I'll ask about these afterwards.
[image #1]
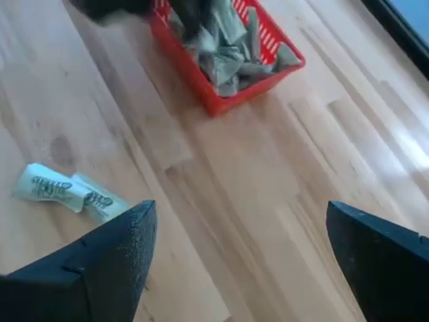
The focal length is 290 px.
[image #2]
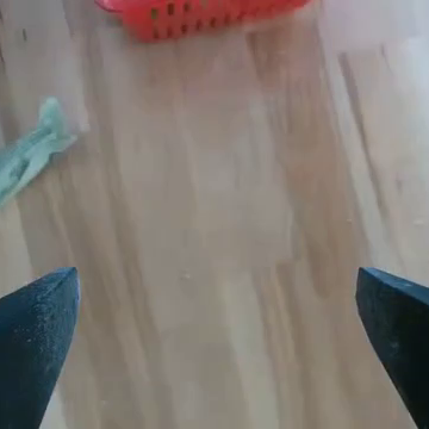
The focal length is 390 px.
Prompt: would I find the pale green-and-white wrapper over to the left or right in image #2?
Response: left

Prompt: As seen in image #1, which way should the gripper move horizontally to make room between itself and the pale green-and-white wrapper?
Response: right

